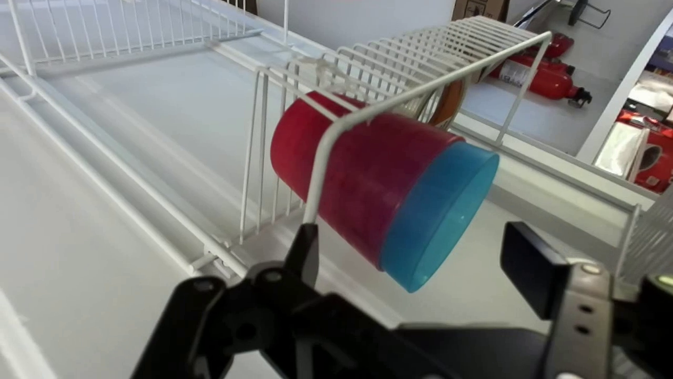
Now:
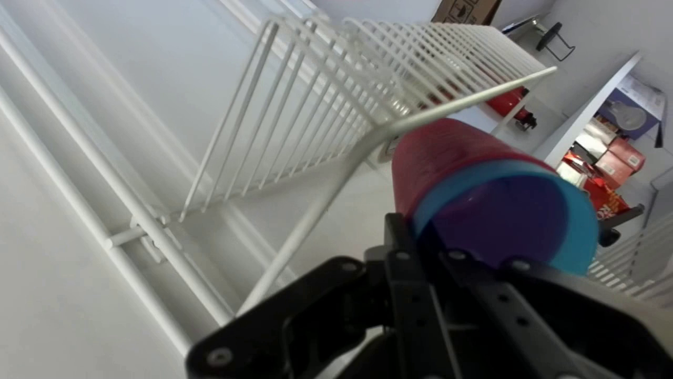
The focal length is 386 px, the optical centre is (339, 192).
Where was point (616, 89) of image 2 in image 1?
[666, 37]
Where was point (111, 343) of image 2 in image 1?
hidden
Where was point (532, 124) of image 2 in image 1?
[587, 98]
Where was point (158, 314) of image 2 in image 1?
hidden
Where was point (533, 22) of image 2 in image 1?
[555, 0]
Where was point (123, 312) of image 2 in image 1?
hidden
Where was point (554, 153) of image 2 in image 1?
[604, 118]
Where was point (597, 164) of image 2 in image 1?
[668, 117]
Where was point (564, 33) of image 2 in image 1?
[594, 2]
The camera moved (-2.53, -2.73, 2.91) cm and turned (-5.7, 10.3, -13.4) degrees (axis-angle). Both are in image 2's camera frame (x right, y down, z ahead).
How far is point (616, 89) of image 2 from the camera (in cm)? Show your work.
Match in image 1: (666, 37)
Lens distortion: small
Without the rotation = (666, 37) rotated by (5.7, -10.3, 13.4) degrees = (597, 80)
Shift in x = 597 − 616 = -19 px
Pixels from centre = 597 − 339 = 258 px
Depth = (focal length × move right − pixels from centre × move ahead) ÷ shift = (386 × (-2.53) − 258 × 2.91) ÷ (-19) = (-976.58 − 750.78) ÷ (-19) = -1727.36 ÷ (-19) = 90.9 cm
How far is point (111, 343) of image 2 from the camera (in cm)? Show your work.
Match in image 1: hidden, so can't triangulate
Depth by eye ≈ 16.1 cm
